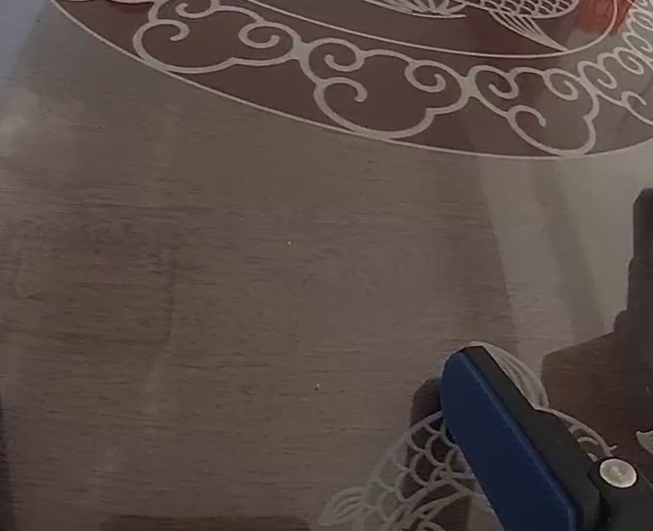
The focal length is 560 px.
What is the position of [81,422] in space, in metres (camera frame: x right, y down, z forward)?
(-0.050, 0.035, 0.109)

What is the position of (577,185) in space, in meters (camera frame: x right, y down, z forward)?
(0.084, -0.023, 0.171)

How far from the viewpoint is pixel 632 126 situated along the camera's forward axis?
194 mm

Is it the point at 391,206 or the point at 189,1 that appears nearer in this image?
the point at 391,206

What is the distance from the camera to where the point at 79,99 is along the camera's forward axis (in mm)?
154

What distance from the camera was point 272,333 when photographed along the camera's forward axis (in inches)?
5.03

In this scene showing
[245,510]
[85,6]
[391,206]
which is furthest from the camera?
[85,6]

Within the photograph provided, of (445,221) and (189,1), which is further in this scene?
(189,1)

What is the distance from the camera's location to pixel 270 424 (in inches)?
4.61

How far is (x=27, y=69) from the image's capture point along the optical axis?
0.157 metres

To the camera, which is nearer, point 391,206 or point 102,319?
point 102,319

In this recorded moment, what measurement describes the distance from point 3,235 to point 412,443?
11.2 cm

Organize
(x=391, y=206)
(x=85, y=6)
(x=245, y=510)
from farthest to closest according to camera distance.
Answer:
(x=85, y=6) → (x=391, y=206) → (x=245, y=510)

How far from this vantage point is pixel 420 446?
0.120 m

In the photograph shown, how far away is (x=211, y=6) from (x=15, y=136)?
9.0cm

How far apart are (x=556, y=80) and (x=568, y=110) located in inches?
0.66

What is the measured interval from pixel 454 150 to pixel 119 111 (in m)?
0.103

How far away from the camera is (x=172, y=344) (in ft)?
0.400

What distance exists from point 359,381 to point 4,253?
0.303ft

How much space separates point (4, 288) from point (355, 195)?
0.311 feet

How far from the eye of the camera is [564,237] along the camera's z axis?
0.159 meters

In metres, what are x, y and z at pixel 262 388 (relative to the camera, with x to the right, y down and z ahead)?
(-0.013, 0.027, 0.121)

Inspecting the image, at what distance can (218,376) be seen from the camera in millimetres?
120
